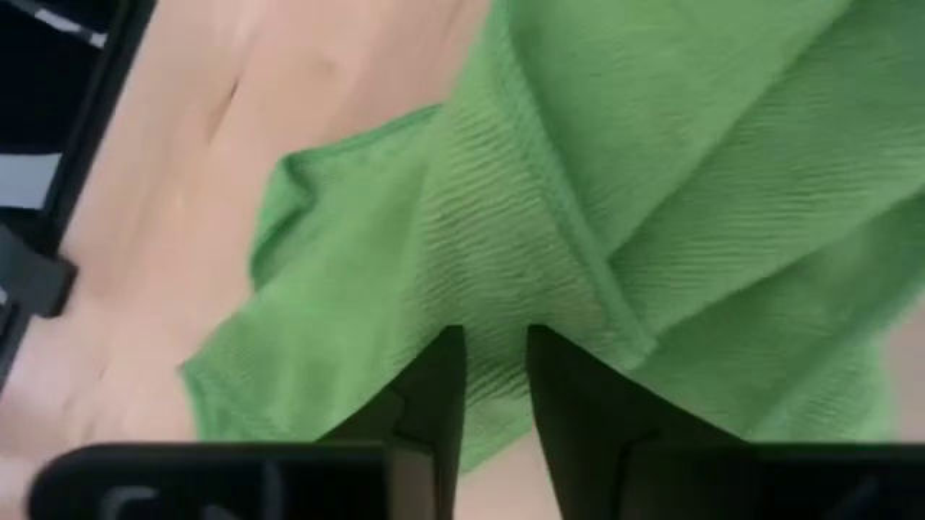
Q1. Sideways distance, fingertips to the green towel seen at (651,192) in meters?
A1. 0.033 to the right

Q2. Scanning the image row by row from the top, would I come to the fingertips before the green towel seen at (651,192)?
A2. no

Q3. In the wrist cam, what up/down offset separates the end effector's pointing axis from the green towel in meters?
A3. 0.034 up

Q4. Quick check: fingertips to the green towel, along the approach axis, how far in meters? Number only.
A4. 0.008

